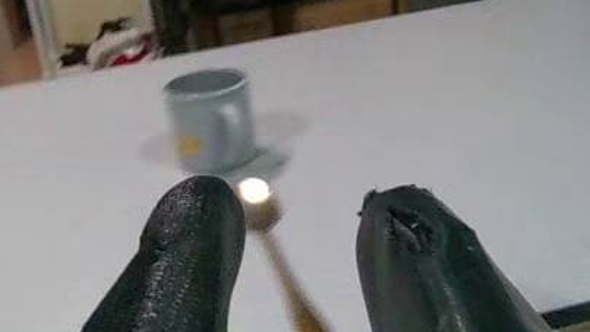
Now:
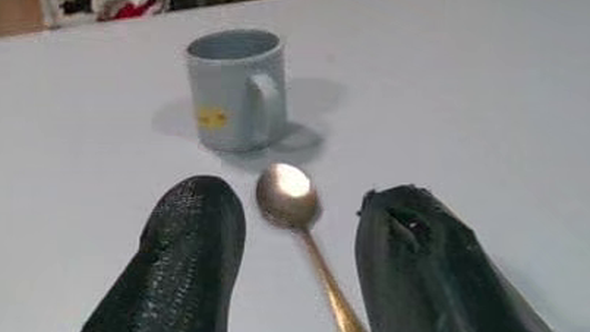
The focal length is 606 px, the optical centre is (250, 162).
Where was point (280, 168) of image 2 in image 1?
[245, 183]
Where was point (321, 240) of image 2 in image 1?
[279, 240]
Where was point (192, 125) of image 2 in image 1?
[173, 152]
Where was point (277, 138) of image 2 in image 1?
[246, 160]
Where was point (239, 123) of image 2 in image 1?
[212, 147]
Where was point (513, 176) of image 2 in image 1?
[445, 181]
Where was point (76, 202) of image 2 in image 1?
[73, 220]
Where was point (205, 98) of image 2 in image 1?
[182, 127]
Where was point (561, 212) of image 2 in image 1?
[482, 208]
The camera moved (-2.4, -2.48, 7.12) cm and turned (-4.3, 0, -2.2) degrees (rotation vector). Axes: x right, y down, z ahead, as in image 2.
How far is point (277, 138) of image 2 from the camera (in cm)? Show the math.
In image 1: (246, 160)
Lens distortion: small
Corrected for the turn = (246, 160) rotated by (4.3, 0, 2.2) degrees = (247, 114)
Parallax in x = 247 - 277 = -30 px
Pixels from centre = 247 - 250 = -3 px
Depth = (focal length * move right - pixels from centre * move ahead) / parallax = (606 * (-2.4) - (-3) * 7.12) / (-30) = (-1454.4 - (-21.36)) / (-30) = -1433.04 / (-30) = 47.8 cm
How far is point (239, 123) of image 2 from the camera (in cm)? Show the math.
In image 1: (212, 147)
Lens distortion: small
Corrected for the turn = (212, 147) rotated by (4.3, 0, 2.2) degrees = (213, 100)
Parallax in x = 213 - 239 = -26 px
Pixels from centre = 213 - 250 = -37 px
Depth = (focal length * move right - pixels from centre * move ahead) / parallax = (606 * (-2.4) - (-37) * 7.12) / (-26) = (-1454.4 - (-263.44)) / (-26) = -1190.96 / (-26) = 45.8 cm
